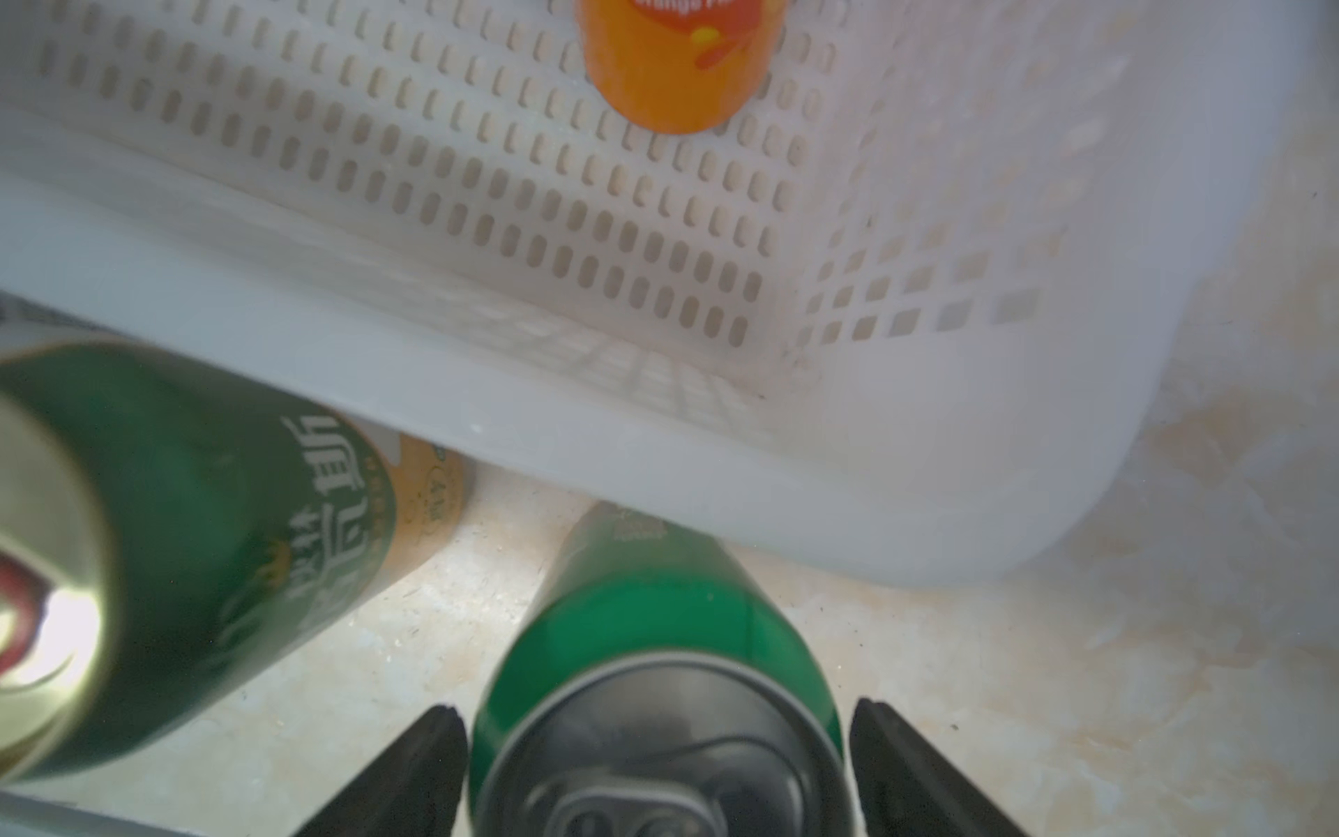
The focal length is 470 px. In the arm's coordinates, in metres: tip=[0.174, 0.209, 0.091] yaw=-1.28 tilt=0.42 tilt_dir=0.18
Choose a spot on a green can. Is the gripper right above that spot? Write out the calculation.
Green can: pixel (651, 616)
Where the gripper would land: (664, 706)
Gap right in the picture ≈ -0.003 m
Gap up in the picture ≈ 0.026 m
Picture right, in the arm's axes = (cos(yaw), sin(yaw)) = (cos(-1.28), sin(-1.28)) = (0.287, -0.958)
Picture up, in the arm's axes = (-sin(yaw), cos(yaw)) = (0.958, 0.287)
Move = gap right * picture right + gap up * picture up = -0.003 * (0.287, -0.958) + 0.026 * (0.958, 0.287) = (0.024, 0.010) m
Target = tip + move = (0.174, 0.209) + (0.024, 0.010) = (0.198, 0.219) m
Distance to move = sqrt(0.024^2 + 0.010^2) = 0.026 m
Lined up (within 0.02 m)? 0.026 >= 0.02, so no
